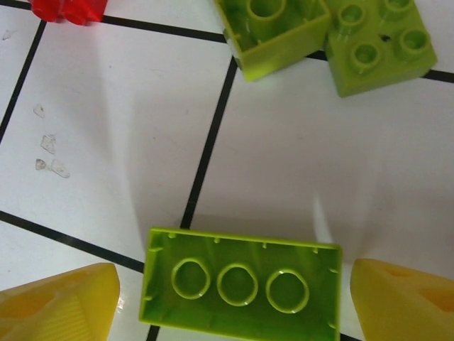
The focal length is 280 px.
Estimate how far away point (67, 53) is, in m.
0.131
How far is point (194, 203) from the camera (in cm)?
11.0
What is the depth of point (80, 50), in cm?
13.0
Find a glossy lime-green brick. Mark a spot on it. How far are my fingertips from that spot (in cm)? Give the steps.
Where the fingertips would meet: at (233, 277), depth ≈ 9.3 cm
Glossy lime-green brick: at (250, 288), depth ≈ 9.1 cm
Forward = object depth - fingertip depth = 9.1 - 9.3 = -0.2 cm
Right of the fingertips ≈ 0.6 cm
Down from the fingertips ≈ 0.3 cm
Total distance = sqrt(forward^2 + right^2 + down^2) = sqrt((-0.2)^2 + 0.6^2 + 0.3^2) = 0.7 cm
